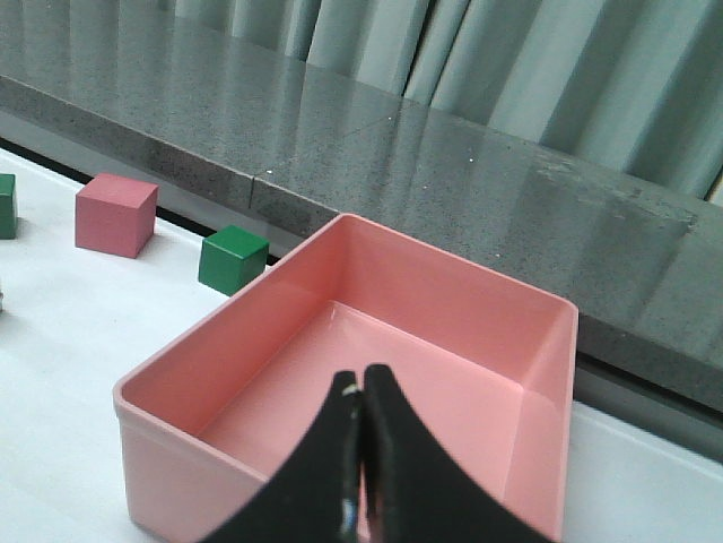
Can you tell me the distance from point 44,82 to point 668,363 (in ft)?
2.446

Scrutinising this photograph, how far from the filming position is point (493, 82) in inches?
44.89

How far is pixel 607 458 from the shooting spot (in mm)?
496

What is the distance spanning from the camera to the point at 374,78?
3.858 feet

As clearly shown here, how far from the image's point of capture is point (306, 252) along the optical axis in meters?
0.482

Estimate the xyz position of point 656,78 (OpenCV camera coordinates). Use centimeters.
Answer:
(53.5, -32.2, 100.5)

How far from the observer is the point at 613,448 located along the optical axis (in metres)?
0.510

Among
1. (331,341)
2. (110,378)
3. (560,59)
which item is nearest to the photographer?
(110,378)

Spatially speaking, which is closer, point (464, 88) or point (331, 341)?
point (331, 341)

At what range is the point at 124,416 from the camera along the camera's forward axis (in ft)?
0.945

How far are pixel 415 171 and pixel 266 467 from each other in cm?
47.2

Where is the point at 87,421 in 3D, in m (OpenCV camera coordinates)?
(-0.191, 0.115, 0.395)

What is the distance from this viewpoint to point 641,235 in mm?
764

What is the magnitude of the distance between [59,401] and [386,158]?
0.507 meters

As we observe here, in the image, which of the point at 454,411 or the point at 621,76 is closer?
the point at 454,411

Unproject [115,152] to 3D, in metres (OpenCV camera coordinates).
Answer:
(-0.278, -0.122, 0.644)

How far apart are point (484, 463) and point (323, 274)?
22.1 centimetres

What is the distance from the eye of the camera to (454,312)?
54.6cm

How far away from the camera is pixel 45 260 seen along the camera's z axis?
21.31 inches

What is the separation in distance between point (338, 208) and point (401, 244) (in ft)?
0.270

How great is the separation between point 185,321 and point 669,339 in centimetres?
44.3

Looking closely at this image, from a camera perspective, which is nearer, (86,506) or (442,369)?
(86,506)

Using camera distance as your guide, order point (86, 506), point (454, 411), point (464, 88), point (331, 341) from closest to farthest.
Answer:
point (86, 506), point (454, 411), point (331, 341), point (464, 88)
